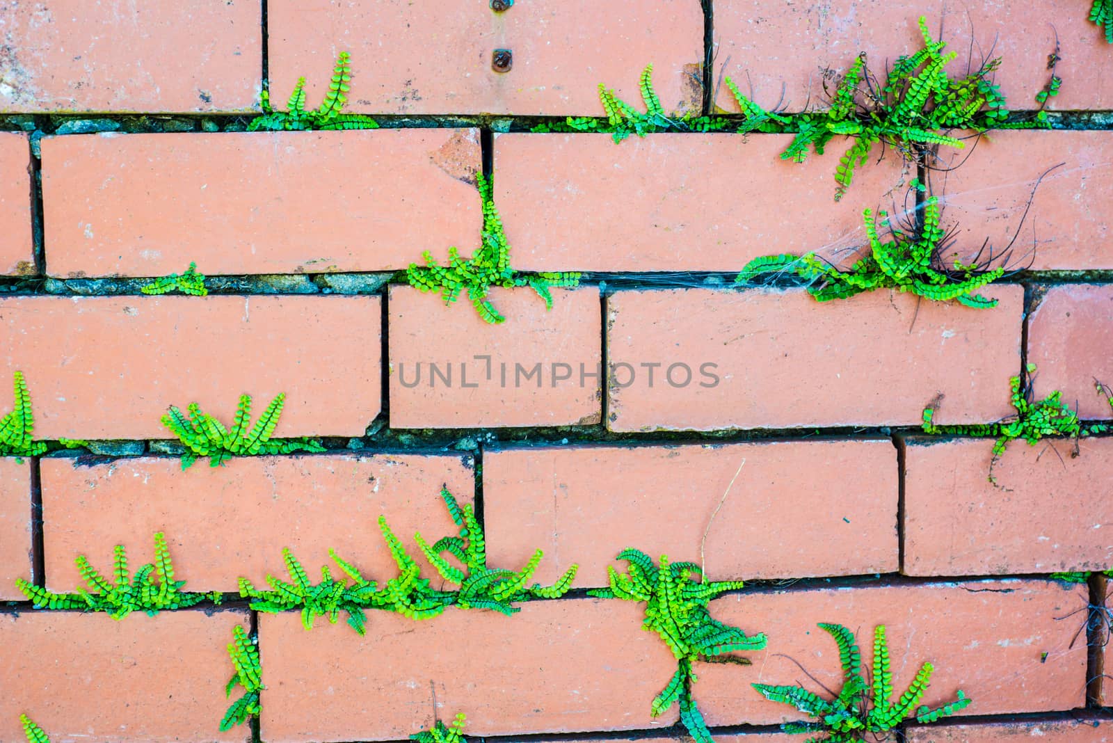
The span of the small green plant at pixel x=406, y=581 along its longest direction is 17 centimeters.
The estimated length of the orange brick at pixel x=256, y=199 is 21 centimeters.
The distance between the lens and the small green plant at pixel x=406, y=581 is 39 centimeters.
